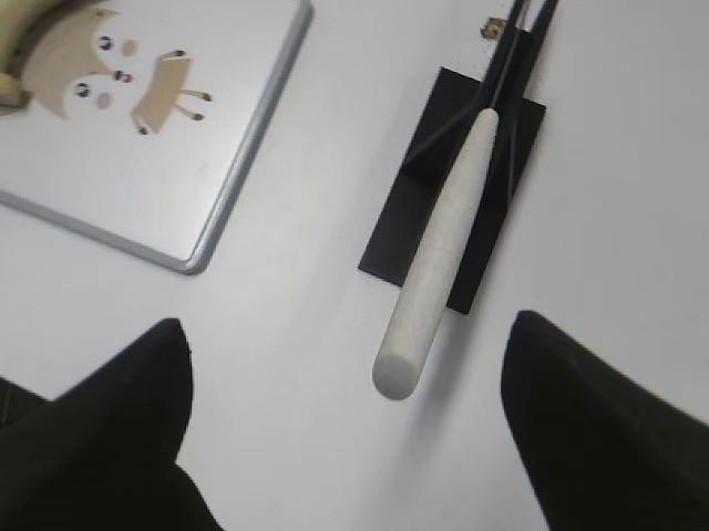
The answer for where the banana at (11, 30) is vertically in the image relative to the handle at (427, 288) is up.
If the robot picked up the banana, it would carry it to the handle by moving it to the right in the frame.
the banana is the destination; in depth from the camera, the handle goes farther
